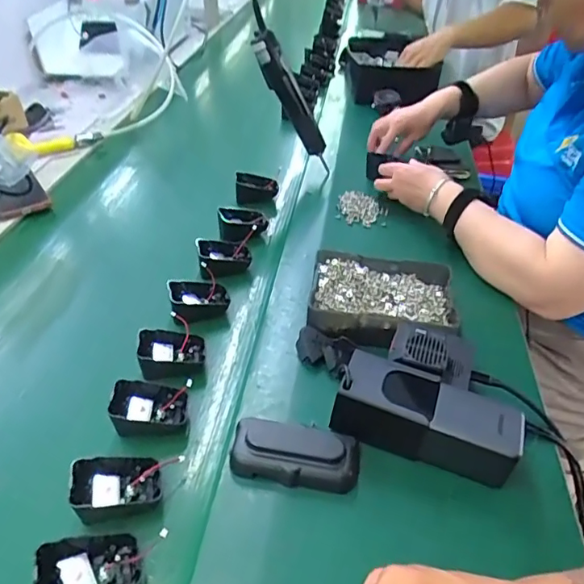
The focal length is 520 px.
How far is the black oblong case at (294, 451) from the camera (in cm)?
44.5
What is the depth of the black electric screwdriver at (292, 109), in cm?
82.4
